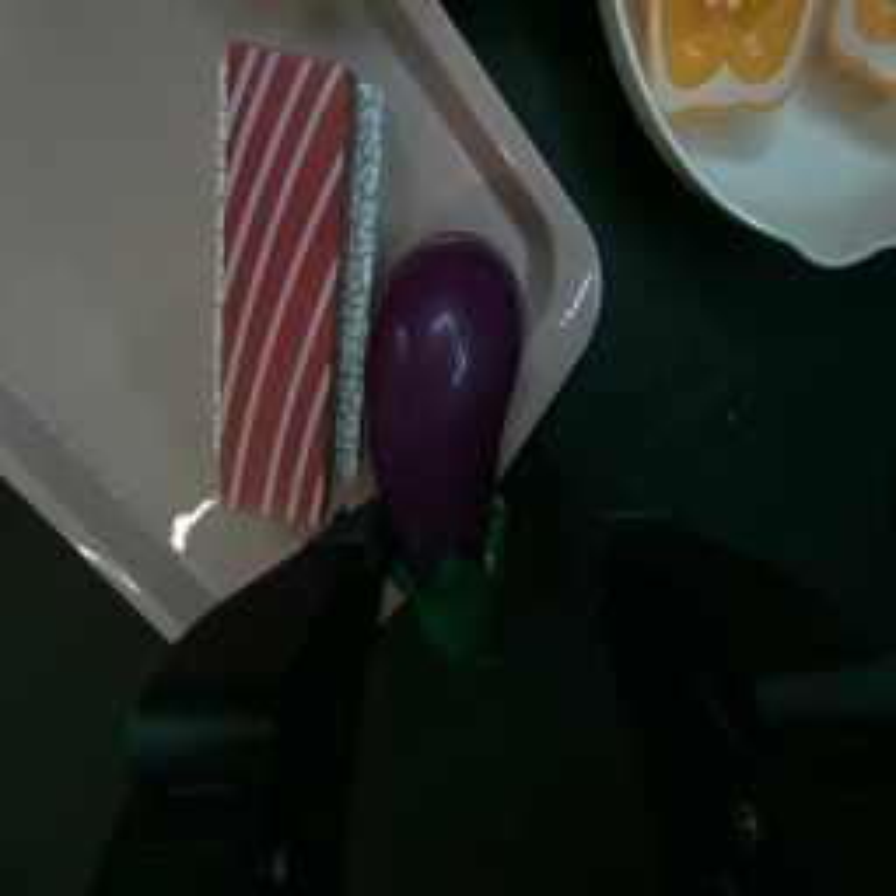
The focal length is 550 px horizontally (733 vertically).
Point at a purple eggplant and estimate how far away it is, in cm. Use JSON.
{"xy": [449, 362], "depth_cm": 12.2}
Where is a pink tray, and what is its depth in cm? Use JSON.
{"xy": [145, 425], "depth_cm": 16.9}
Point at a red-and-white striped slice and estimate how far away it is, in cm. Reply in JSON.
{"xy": [292, 278], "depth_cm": 12.1}
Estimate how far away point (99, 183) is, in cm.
15.6
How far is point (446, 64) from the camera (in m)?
0.14
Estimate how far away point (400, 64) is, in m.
0.15
